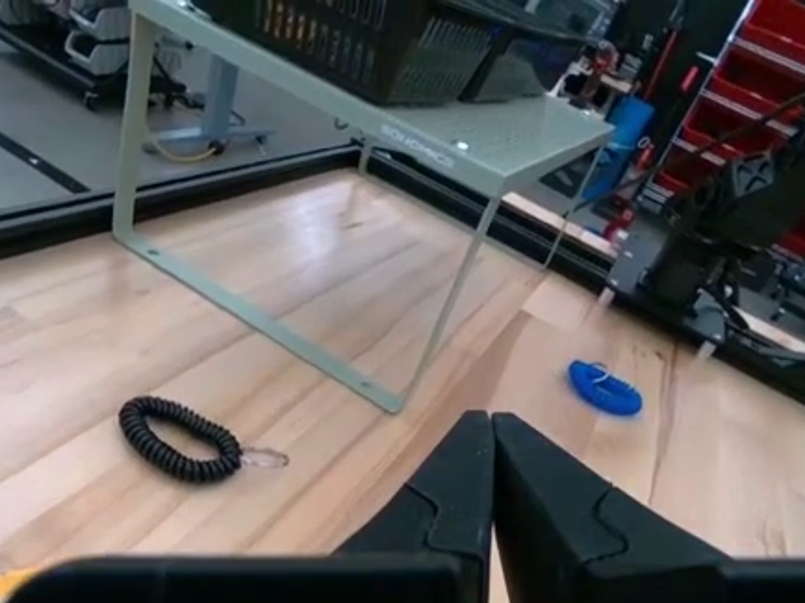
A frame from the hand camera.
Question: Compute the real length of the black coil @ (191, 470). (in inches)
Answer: 2.3

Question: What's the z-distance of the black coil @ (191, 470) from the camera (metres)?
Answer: 0.261

